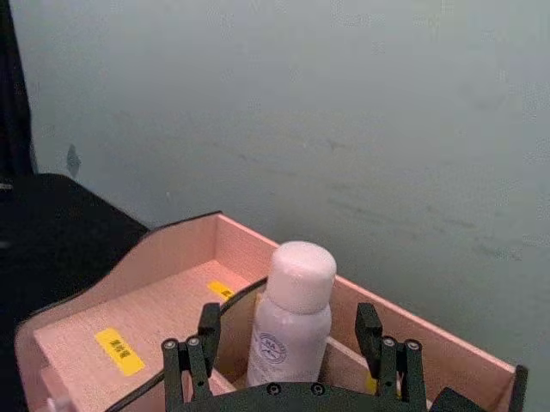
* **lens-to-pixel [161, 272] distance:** 32 centimetres.
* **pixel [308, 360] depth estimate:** 19 centimetres.
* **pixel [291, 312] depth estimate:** 18 centimetres.
